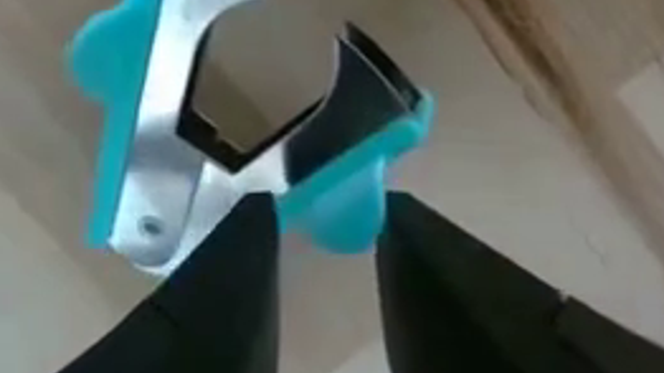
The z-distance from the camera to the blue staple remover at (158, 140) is 11.5 centimetres.
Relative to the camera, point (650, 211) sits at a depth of 12.4 centimetres.
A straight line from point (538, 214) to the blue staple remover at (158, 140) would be 5.7 centimetres long.
